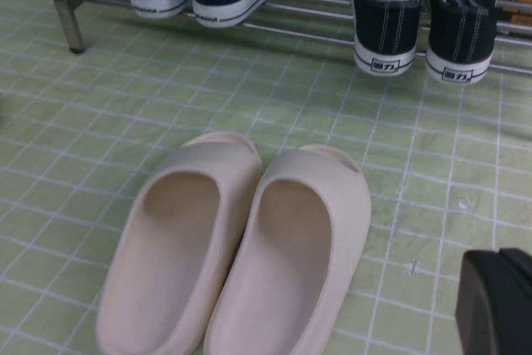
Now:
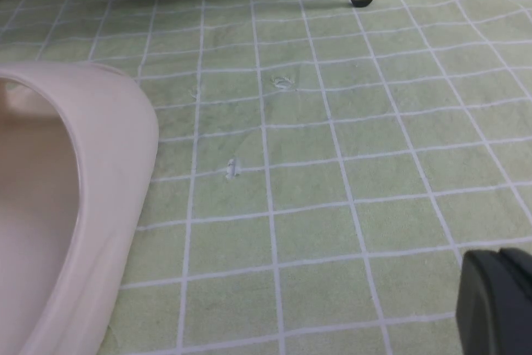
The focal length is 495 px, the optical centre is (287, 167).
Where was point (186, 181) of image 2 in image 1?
[380, 264]
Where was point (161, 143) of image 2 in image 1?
[370, 227]
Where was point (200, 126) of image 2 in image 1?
[397, 221]
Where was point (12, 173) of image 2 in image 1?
[282, 228]
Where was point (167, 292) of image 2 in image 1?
[357, 342]
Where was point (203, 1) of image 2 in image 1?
[421, 101]
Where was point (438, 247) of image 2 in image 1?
out of view
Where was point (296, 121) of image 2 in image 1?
[467, 243]
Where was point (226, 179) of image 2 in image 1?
[407, 274]
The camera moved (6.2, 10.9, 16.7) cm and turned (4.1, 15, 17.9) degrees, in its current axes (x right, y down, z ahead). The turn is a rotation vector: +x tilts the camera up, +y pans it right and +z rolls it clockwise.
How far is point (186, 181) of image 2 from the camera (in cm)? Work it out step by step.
Match in image 1: (380, 264)
Lens distortion: small
With the camera's turn undone = (380, 264) rotated by (-4.1, -15, -17.9) degrees = (282, 285)
Shift in y = 285 - 181 = 104 px
Pixels from centre = 285 - 167 = 118 px
Depth = (focal length · move down - pixels from centre · move ahead) / shift = (495 · 10.9 - 118 · 16.7) / 104 = (5395.5 - 1970.6) / 104 = 3424.9 / 104 = 32.9 cm
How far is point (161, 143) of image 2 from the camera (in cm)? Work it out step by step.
Match in image 1: (370, 227)
Lens distortion: small
With the camera's turn undone = (370, 227) rotated by (-4.1, -15, -17.9) degrees = (262, 254)
Shift in y = 254 - 143 = 111 px
Pixels from centre = 254 - 167 = 87 px
Depth = (focal length · move down - pixels from centre · move ahead) / shift = (495 · 10.9 - 87 · 16.7) / 111 = (5395.5 - 1452.9) / 111 = 3942.6 / 111 = 35.5 cm
